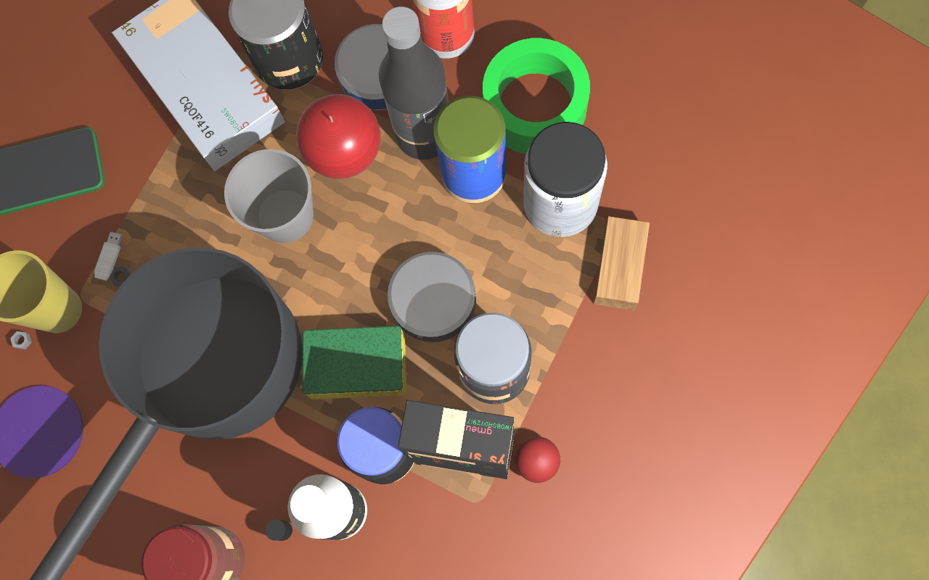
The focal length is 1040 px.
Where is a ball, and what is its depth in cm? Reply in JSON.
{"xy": [537, 460], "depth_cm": 94.8}
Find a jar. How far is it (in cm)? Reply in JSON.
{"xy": [564, 178], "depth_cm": 92.4}
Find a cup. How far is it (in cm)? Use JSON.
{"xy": [29, 292], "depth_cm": 102.8}
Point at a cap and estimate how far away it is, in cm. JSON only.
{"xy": [279, 530], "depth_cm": 95.4}
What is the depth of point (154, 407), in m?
1.013
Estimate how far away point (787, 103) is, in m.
1.067
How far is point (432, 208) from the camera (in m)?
1.057
